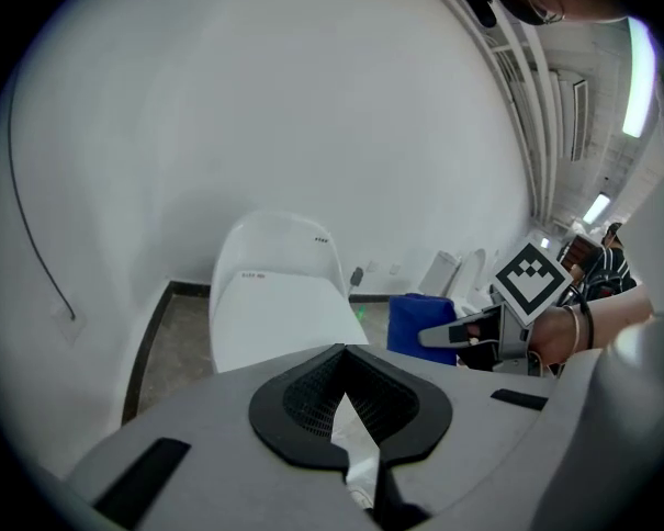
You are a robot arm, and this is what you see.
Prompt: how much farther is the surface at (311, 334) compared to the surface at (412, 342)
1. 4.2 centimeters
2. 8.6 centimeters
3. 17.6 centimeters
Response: 3

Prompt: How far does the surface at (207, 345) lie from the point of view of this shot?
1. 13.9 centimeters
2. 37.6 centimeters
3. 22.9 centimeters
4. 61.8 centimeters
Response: 4

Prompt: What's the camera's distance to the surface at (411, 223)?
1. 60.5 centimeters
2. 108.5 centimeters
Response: 2

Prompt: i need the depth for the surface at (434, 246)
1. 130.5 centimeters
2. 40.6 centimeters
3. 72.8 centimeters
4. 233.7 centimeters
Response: 1

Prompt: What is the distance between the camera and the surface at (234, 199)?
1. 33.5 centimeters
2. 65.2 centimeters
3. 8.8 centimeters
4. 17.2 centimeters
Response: 2

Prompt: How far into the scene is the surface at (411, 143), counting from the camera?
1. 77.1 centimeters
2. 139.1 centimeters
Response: 1

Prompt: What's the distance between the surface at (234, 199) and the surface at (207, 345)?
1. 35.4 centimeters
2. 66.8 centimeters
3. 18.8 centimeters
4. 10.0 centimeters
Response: 2

